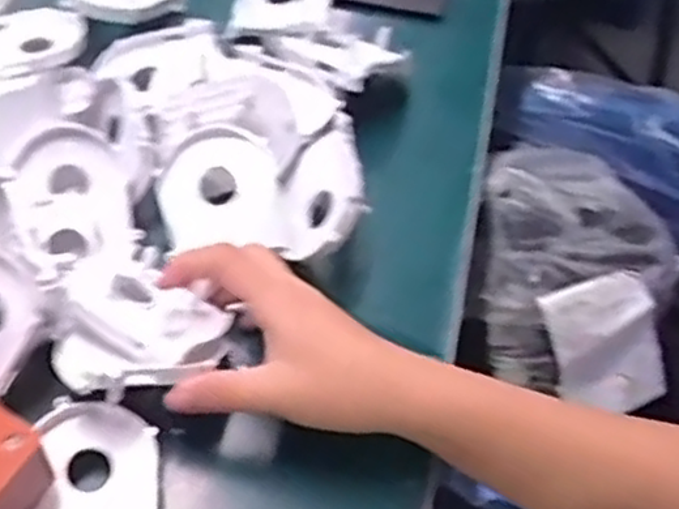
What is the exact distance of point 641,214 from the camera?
64.2 centimetres

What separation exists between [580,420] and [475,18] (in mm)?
337

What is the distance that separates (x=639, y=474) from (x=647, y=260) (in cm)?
24.9

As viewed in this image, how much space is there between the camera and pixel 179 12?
631 millimetres

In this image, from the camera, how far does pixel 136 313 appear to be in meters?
0.429

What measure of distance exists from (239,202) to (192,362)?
122mm

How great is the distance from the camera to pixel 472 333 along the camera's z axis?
24.93 inches

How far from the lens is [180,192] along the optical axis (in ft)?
1.625

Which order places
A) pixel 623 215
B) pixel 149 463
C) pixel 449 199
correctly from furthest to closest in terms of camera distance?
pixel 623 215
pixel 449 199
pixel 149 463

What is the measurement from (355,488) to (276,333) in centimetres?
10.4

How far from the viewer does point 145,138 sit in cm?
49.6

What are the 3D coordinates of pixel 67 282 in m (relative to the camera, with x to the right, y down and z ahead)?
(-0.133, 0.013, 0.419)

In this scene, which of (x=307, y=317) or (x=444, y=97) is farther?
(x=444, y=97)

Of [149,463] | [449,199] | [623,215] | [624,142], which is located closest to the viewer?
[149,463]

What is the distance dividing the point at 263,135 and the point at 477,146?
0.153 m

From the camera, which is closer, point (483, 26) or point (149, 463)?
point (149, 463)

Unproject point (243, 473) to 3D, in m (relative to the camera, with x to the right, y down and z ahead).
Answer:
(-0.052, 0.118, 0.469)

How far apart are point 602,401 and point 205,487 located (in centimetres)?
30.3

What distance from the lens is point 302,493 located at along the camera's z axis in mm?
459

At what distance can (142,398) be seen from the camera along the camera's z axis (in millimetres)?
413

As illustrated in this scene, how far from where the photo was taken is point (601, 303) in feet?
2.031

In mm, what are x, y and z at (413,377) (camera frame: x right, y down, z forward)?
(33, 58, 415)

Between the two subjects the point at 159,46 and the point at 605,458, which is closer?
the point at 605,458
